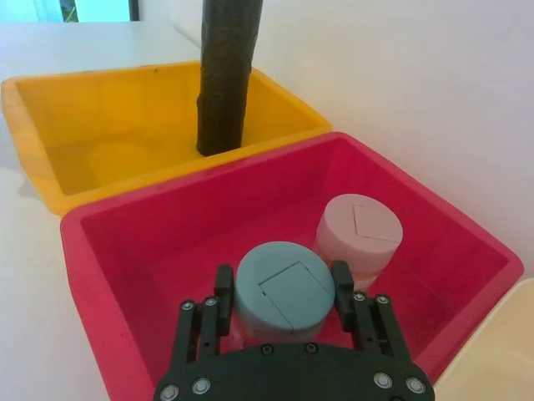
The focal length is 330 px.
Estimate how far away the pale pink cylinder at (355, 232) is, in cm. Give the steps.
True size ≈ 4.7 cm
Edge pixels: (326, 206), (388, 262)
Apparent size = sqrt((388 - 326)^2 + (262 - 206)^2) = 84 px
Distance from the camera = focal length * true size / apparent size = 330 * 4.7 / 84 = 18.5 cm
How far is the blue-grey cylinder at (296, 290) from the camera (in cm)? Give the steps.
True size ≈ 4.8 cm
Edge pixels: (234, 290), (334, 290)
Apparent size = 334 - 234 = 100 px
Distance from the camera = focal length * true size / apparent size = 330 * 4.8 / 100 = 15.8 cm
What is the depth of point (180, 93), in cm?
35.9
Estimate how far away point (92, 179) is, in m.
0.297
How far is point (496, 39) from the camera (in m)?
0.233
